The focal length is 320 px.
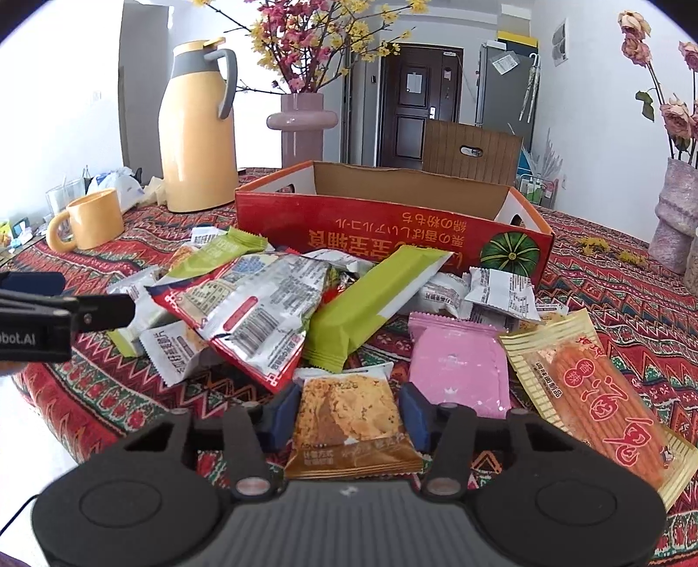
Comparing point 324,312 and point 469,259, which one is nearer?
point 324,312

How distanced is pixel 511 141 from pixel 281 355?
1261mm

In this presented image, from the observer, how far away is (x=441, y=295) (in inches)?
9.20

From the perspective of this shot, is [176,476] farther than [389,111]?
No

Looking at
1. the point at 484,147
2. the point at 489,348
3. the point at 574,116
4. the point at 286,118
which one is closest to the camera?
the point at 489,348

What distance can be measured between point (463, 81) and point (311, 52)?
4.460 meters

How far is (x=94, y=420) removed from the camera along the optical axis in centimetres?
14.8

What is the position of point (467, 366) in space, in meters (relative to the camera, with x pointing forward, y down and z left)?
(0.181, 0.030, -0.069)

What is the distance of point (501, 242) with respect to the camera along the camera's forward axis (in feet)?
0.874

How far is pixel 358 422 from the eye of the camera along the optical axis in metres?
0.134

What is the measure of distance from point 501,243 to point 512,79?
3.080m

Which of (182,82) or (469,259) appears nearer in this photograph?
(469,259)

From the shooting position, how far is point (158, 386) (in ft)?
0.588

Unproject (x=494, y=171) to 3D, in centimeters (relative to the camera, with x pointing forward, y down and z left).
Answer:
(108.6, -55.8, -56.6)

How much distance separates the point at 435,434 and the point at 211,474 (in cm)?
11.2

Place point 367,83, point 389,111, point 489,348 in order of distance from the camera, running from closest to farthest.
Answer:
point 489,348 < point 367,83 < point 389,111

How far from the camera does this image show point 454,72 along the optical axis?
11.380ft

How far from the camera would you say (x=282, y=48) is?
0.426 meters

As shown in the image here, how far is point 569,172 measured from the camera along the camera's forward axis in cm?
142.2

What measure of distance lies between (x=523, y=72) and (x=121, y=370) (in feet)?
11.055

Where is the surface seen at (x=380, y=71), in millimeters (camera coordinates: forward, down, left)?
(3642, -3461, -434)

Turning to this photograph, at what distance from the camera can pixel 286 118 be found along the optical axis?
551 millimetres

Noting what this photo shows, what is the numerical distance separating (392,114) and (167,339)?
16.377 ft
